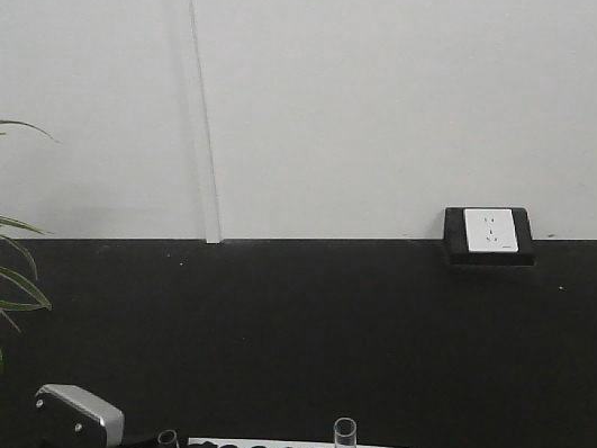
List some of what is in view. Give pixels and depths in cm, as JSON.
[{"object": "green potted spider plant", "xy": [14, 299], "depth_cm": 86.9}]
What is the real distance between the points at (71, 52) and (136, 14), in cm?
13.2
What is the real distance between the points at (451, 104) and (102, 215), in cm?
67.8
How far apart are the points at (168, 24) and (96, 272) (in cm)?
44.3
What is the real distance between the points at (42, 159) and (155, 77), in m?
0.268
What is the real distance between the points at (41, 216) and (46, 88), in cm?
25.1
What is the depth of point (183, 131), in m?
0.966
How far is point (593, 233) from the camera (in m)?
1.050
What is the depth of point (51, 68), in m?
0.919
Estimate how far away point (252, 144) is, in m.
0.972
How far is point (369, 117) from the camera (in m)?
0.955
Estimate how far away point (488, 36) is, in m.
0.897
